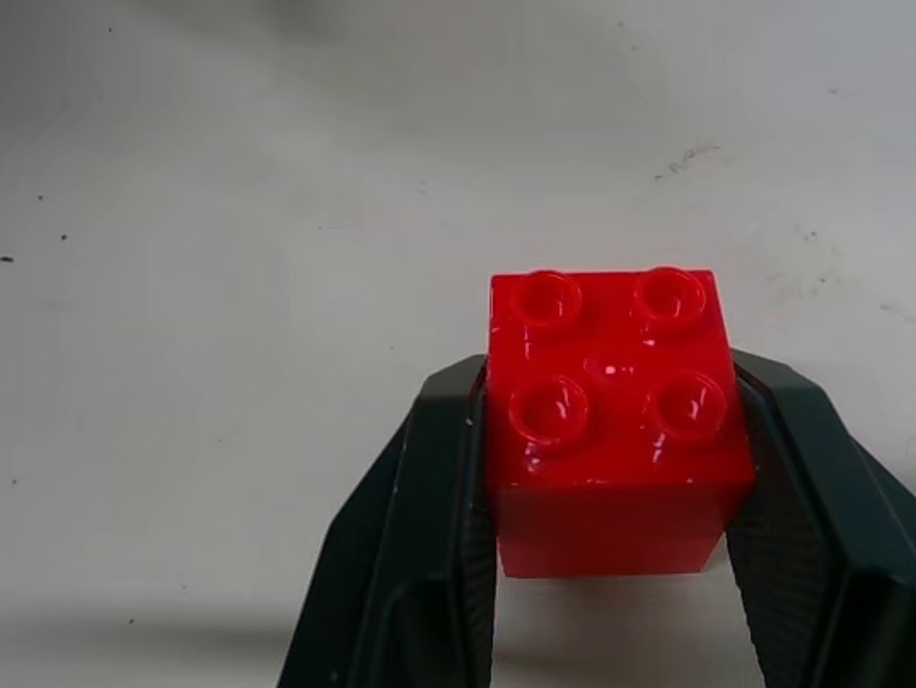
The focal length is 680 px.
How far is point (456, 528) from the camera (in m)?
0.061
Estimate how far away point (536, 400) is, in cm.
7.7
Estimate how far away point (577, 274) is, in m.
0.088
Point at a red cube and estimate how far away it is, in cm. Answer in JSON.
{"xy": [620, 470], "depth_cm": 7.3}
